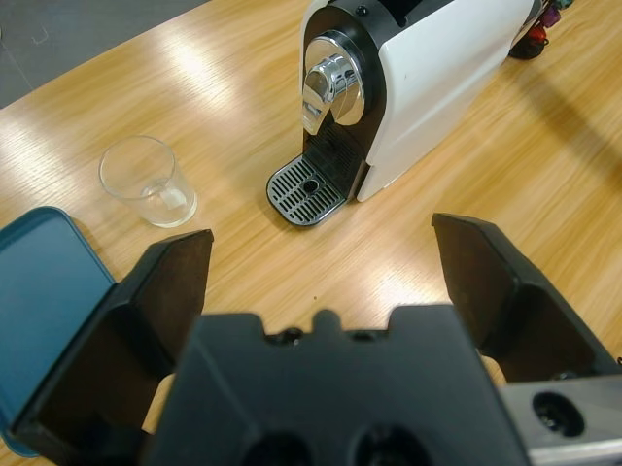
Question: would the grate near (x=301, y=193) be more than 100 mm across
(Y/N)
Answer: N.

